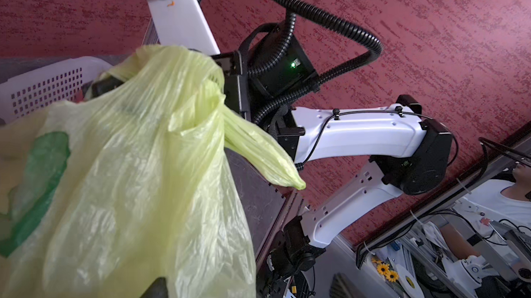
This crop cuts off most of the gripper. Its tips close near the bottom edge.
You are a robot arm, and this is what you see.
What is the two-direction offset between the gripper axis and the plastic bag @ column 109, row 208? Left 55mm; up 26mm.
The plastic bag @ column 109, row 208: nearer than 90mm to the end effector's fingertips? Yep.
